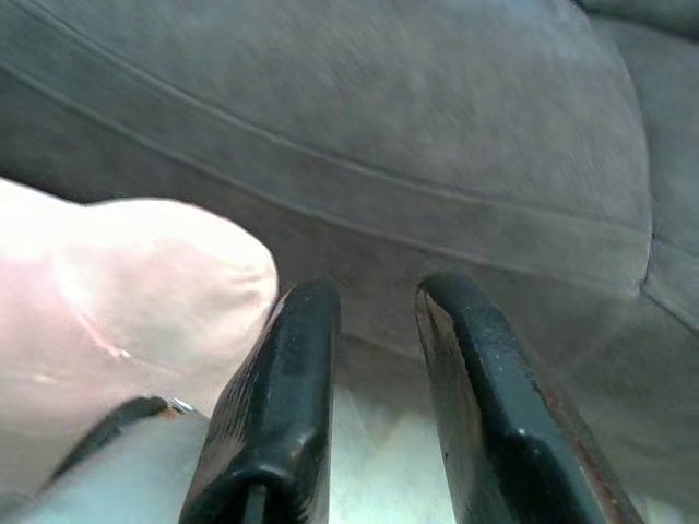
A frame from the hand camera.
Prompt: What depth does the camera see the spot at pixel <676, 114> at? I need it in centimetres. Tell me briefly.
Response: Measured from the camera, the spot at pixel <676, 114> is 33.6 centimetres away.

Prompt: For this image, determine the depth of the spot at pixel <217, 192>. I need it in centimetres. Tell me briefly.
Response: From the viewpoint of this photo, the spot at pixel <217, 192> is 27.6 centimetres away.

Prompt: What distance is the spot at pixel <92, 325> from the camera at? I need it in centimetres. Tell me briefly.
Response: Looking through the camera, the spot at pixel <92, 325> is about 25.6 centimetres away.

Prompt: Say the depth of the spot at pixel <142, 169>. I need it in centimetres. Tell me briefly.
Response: The z-distance from the camera to the spot at pixel <142, 169> is 27.5 centimetres.

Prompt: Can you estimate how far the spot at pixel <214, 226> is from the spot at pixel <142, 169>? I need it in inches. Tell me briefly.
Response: The distance from the spot at pixel <142, 169> to the spot at pixel <214, 226> is 2.3 inches.

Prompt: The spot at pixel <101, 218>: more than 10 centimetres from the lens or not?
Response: Yep

